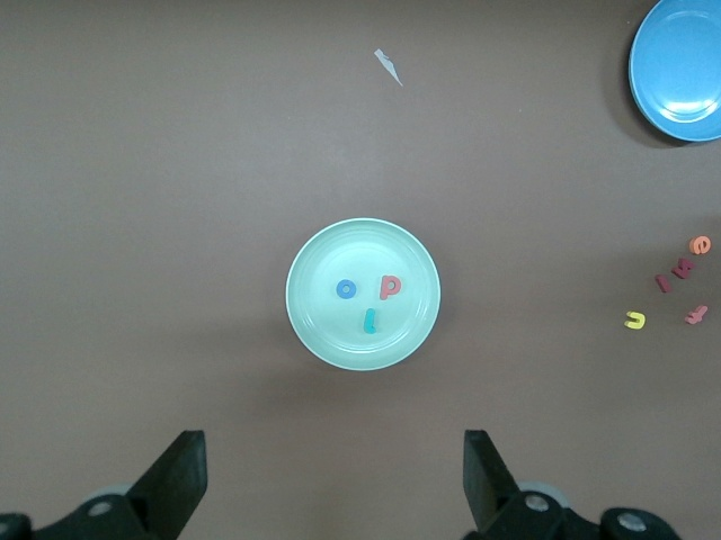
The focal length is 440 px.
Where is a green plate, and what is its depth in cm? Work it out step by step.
Position in the image: (364, 286)
Endpoints: (286, 294), (439, 294)
Apparent size = 439 - 286 = 153 px
Physical size: about 19.6 cm
Distance from the camera = focal length * physical size / apparent size = 440 * 19.6 / 153 = 56.4 cm
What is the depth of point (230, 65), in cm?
53.8
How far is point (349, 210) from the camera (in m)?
0.571
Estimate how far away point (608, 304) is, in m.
0.614
